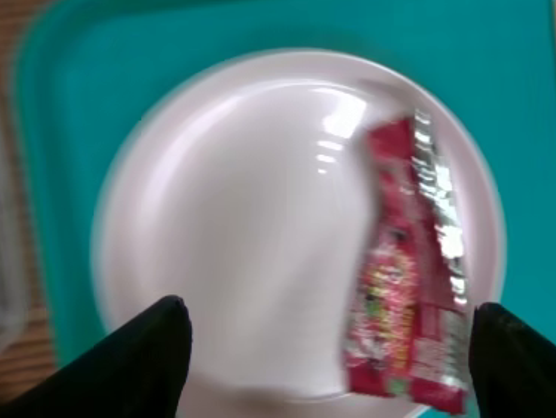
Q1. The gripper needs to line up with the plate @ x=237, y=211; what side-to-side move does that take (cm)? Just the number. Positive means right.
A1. -4.7

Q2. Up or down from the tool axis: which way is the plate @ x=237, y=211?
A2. down

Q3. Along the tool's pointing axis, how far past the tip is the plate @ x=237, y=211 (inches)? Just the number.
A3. 5.1

